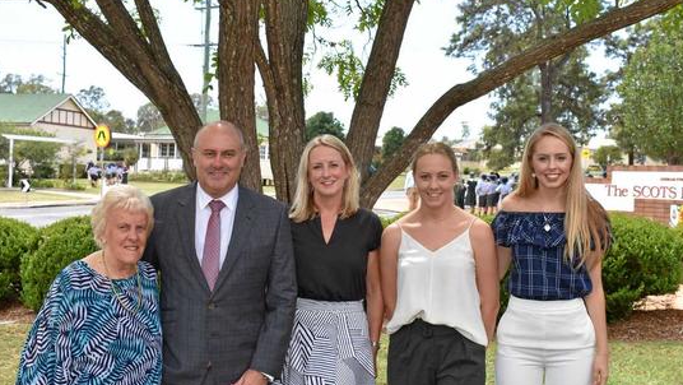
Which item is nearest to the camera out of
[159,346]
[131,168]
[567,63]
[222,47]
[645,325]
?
[159,346]

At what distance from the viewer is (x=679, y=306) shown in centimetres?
1007

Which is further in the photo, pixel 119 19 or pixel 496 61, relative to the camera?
pixel 496 61

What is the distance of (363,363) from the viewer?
11.1 feet

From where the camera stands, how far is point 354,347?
3.35m

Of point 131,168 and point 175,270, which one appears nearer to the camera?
point 175,270

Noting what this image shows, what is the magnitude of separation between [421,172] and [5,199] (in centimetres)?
3191

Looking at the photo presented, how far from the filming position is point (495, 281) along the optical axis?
11.2ft

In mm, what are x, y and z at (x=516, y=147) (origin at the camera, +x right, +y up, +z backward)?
(12526, 3234, -53008)

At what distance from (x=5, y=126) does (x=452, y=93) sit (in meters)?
47.3

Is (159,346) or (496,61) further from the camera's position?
(496,61)

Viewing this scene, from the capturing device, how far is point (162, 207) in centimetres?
334

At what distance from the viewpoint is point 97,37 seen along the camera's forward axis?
438cm

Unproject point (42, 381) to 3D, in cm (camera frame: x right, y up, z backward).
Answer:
(-112, -71, -285)

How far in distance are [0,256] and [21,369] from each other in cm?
662

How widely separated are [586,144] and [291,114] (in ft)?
175

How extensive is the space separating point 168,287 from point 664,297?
9.30m

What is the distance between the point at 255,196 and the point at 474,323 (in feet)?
3.74

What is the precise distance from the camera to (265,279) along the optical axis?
3272 mm

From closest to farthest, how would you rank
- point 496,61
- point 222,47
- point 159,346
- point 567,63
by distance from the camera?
1. point 159,346
2. point 222,47
3. point 496,61
4. point 567,63

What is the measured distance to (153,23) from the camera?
457 cm

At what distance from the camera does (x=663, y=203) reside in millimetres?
22242

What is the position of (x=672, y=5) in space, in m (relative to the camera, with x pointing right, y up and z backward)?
(1.91, 1.08, -4.25)
